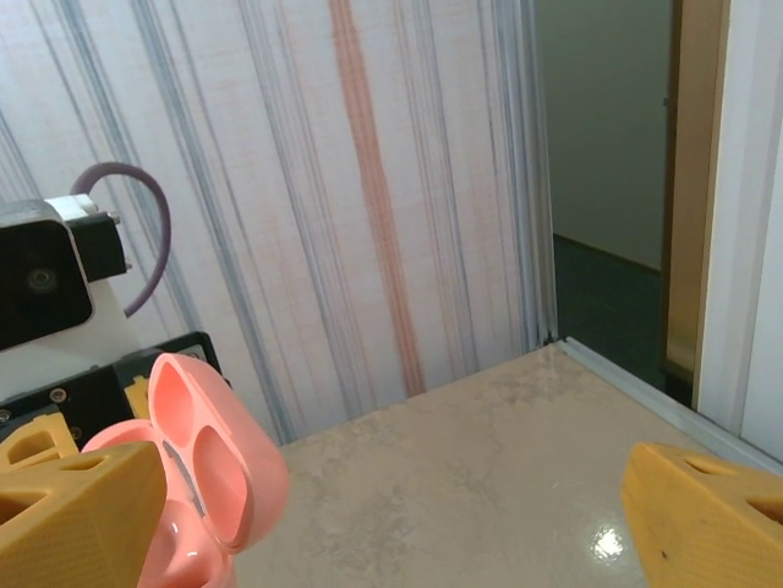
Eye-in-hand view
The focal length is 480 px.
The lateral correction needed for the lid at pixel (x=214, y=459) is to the left.
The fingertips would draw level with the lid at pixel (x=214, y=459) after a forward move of 10 mm.
